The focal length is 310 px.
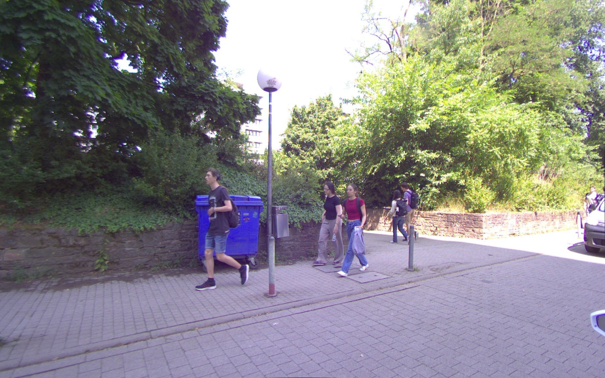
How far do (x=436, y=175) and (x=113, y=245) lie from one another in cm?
1165

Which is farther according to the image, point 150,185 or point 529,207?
point 529,207

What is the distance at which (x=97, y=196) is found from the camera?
628 centimetres

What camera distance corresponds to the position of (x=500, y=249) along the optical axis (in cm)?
815

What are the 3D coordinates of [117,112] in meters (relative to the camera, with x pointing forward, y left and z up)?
(5.94, 3.60, 1.44)

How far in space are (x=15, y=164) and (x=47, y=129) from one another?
4.40 ft

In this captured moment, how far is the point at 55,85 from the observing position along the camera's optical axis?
4.93 m

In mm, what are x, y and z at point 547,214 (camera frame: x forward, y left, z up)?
(13127, -10268, -959)

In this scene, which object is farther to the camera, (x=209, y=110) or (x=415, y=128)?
(x=415, y=128)

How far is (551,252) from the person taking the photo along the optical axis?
8.05m

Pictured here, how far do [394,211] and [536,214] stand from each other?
7202 millimetres

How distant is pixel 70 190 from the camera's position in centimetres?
619

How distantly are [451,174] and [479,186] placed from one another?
120cm

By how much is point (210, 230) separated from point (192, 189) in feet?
7.08

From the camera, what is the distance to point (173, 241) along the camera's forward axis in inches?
236

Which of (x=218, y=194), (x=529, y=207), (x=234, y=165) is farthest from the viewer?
(x=529, y=207)

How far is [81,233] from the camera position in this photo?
5457mm

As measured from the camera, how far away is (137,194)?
656cm

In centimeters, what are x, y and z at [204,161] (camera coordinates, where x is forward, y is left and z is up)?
(618, 199, 56)

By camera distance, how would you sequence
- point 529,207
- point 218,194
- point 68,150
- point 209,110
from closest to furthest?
point 218,194, point 68,150, point 209,110, point 529,207

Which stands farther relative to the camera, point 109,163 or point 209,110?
point 209,110

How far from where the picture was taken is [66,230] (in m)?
5.36

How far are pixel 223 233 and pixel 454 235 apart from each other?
349 inches
